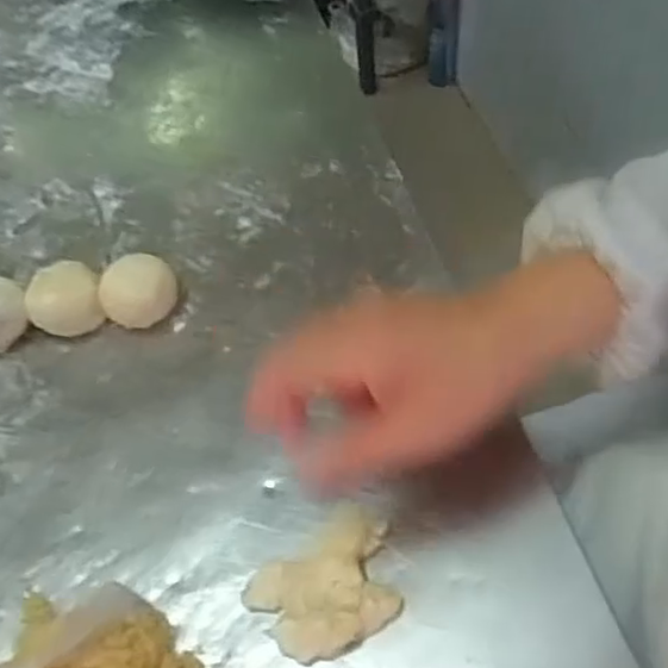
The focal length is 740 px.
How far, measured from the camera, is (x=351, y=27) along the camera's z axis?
178.8cm

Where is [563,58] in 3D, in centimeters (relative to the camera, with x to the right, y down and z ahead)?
(49.5, -59.6, 152.1)

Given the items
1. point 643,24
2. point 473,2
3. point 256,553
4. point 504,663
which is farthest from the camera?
point 473,2

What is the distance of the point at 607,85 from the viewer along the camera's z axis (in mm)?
1517

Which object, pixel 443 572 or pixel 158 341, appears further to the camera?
pixel 158 341

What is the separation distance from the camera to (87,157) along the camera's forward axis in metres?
0.579

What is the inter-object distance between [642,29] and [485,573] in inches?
52.45

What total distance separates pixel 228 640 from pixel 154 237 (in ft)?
0.883

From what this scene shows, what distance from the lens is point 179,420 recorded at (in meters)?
0.463

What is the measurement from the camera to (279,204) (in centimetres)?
53.7

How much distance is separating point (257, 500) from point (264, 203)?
0.217m

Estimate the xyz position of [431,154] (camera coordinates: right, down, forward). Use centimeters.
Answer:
(23.2, -42.7, 172.2)

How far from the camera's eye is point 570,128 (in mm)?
1617

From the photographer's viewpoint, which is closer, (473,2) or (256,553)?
(256,553)

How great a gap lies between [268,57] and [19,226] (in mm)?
239

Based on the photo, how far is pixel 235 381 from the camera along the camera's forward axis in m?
0.468

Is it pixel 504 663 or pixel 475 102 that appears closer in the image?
pixel 504 663

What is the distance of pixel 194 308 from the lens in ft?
1.635

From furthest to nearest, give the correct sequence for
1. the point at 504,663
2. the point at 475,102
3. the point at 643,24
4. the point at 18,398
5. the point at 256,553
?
the point at 475,102
the point at 643,24
the point at 18,398
the point at 256,553
the point at 504,663

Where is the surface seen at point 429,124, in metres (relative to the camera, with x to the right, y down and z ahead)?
(0.226, -0.495, 1.711)

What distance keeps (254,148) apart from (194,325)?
0.163m

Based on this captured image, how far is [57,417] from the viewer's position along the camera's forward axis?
1.548 feet

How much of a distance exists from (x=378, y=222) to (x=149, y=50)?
10.92 inches
